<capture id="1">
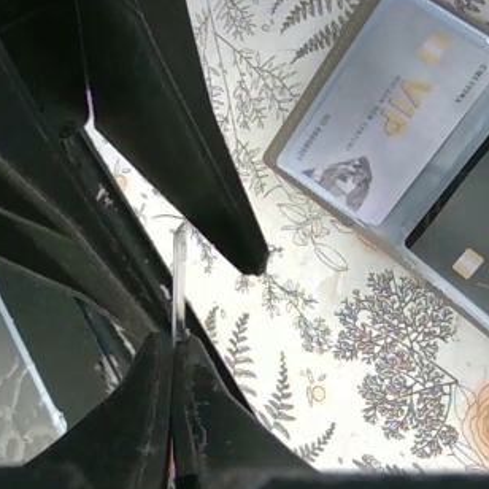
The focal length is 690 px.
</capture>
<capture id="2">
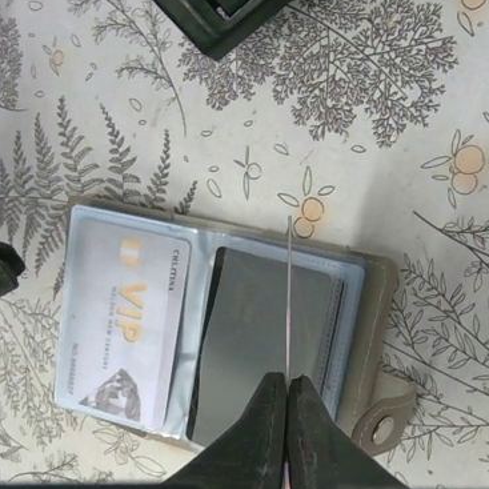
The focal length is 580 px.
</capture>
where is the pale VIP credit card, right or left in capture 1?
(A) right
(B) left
(A)
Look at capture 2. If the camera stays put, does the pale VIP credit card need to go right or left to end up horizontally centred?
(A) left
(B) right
(B)
